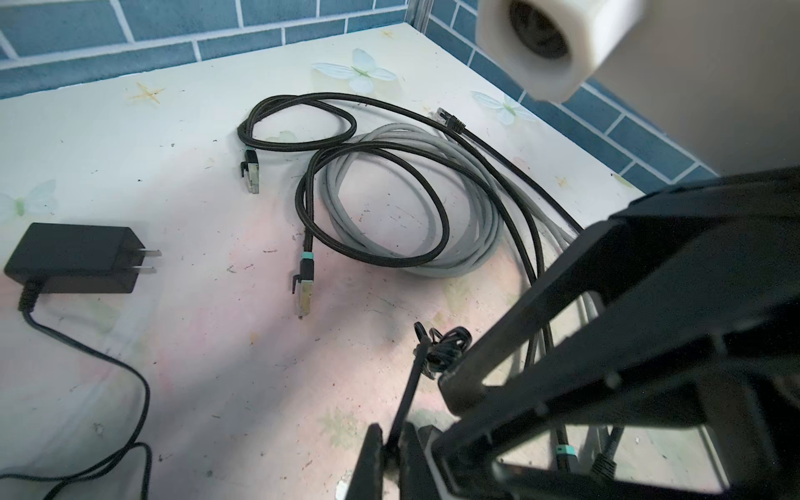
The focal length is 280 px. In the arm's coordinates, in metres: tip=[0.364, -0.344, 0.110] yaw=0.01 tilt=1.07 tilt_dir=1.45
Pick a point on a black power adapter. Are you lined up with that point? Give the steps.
Black power adapter: pixel (69, 259)
Spot straight below the gripper: (386, 435)
Offset right in the image ≈ -0.175 m
Offset up in the image ≈ 0.090 m
Image right, in the arm's axes = (cos(yaw), sin(yaw)) = (cos(0.01), sin(0.01)) = (1.000, 0.010)
Image up, in the arm's axes = (-sin(yaw), cos(yaw)) = (-0.010, 1.000)
Move = offset right × image right + offset up × image up = -0.175 × (1.000, 0.010) + 0.090 × (-0.010, 1.000) = (-0.176, 0.088) m
Goal = tip + move = (0.364, -0.344) + (-0.176, 0.088) = (0.188, -0.256) m
Length of the move = √((-0.176)² + 0.088²) = 0.197 m
Lined up (within 0.02 m)? 0.197 ≥ 0.02, so no
